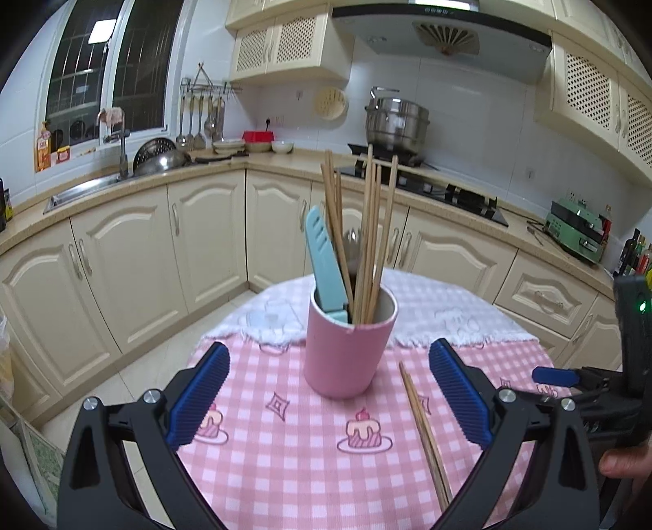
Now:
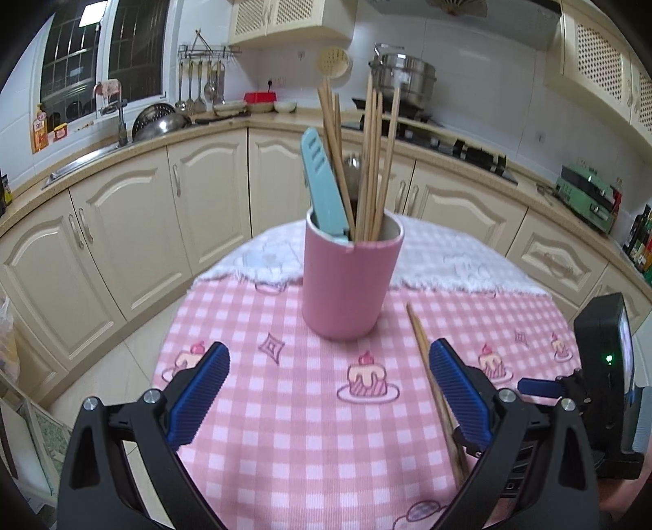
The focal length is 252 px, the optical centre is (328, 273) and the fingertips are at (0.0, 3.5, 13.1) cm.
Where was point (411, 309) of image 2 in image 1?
[403, 367]
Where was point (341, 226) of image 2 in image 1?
[341, 301]
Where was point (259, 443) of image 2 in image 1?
[270, 489]
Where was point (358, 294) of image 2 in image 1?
[356, 364]
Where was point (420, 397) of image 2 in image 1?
[410, 447]
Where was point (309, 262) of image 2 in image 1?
[312, 334]
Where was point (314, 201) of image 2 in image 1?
[317, 278]
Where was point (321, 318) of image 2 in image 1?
[322, 380]
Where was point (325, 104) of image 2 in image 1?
[327, 178]
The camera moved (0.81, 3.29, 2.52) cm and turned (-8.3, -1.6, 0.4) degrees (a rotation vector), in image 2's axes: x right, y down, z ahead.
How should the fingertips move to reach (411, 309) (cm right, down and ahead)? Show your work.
Same point in image 1: (403, 367)
Lens distortion: too large to triangulate
Depth ≈ 27.4 cm
Right of the camera ≈ 9.5 cm
Down from the camera ≈ 4.2 cm
From the fingertips = (right, down, depth) - fingertips = (9.5, 4.2, 27.4) - (0.0, 3.5, 13.1) = (9.5, 0.7, 14.3) cm
Is that point where the fingertips would close? no
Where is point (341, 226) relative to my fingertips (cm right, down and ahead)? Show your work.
Same point in image 1: (341, 301)
Lens distortion: small
Corrected for the turn = (341, 301) rotated by (8.3, 1.6, -0.4) degrees = (348, 264)
Shift in y = 264 - 226 = 38 px
Pixels from centre = 264 - 273 = -9 px
Depth = (focal length · move down - pixels from centre · move ahead) / shift = (252 · 3.29 - (-9) · 2.52) / 38 = (829.08 - (-22.68)) / 38 = 851.76 / 38 = 22.4 cm
Right of the camera = (x - centre x) · depth / focal length = (341 - 328) · 22.4 / 252 = 1.2 cm
Down from the camera = (y - centre y) · depth / focal length = (226 - 273) · 22.4 / 252 = -4.2 cm
From the fingertips = (right, down, depth) - fingertips = (1.2, -4.2, 22.4) - (0.0, 3.5, 13.1) = (1.2, -7.7, 9.3) cm
Is that point where the fingertips would close? no
